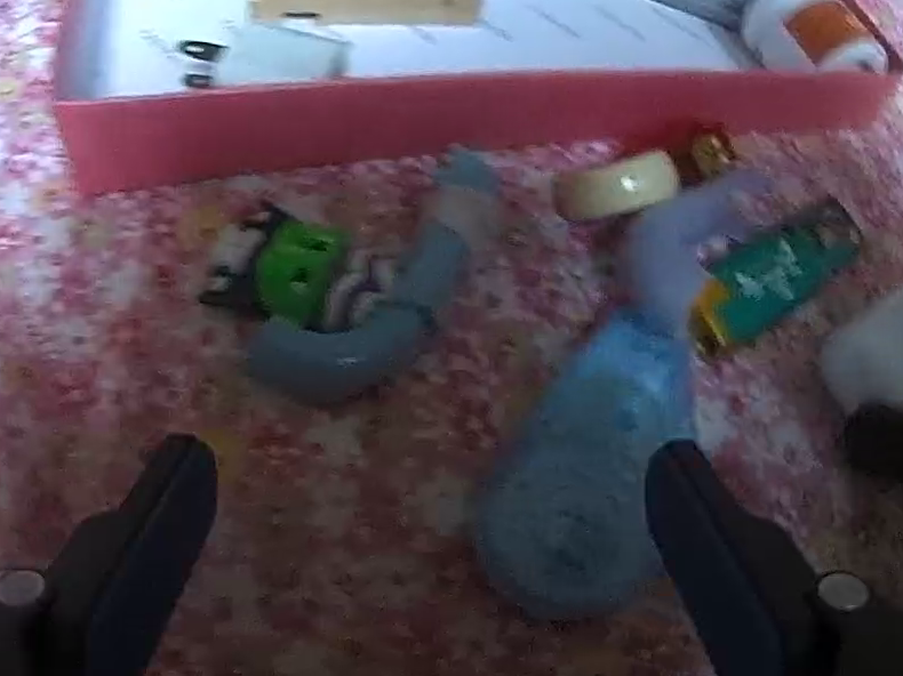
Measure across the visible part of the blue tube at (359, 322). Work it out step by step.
Actual span: about 6.6 cm
Opposite edges: (284, 392), (497, 195)
Span in the image = sqrt((497 - 284)^2 + (392 - 195)^2) = 290 px
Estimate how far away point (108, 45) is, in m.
0.201
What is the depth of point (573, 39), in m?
0.232
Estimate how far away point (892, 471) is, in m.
0.136
